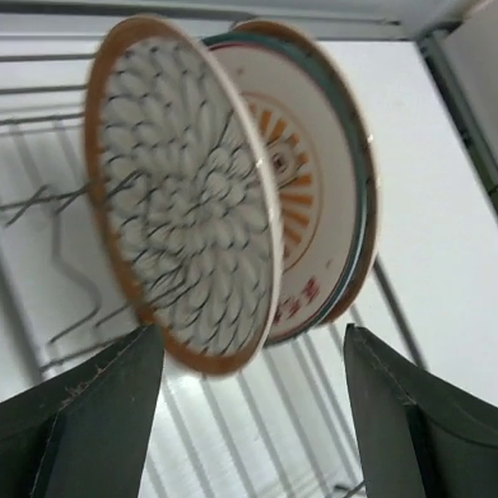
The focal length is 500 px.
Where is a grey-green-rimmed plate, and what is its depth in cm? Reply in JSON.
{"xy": [329, 212], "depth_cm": 28.6}
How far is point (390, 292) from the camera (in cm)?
53.2
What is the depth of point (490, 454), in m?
0.049
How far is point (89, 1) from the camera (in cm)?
44.5
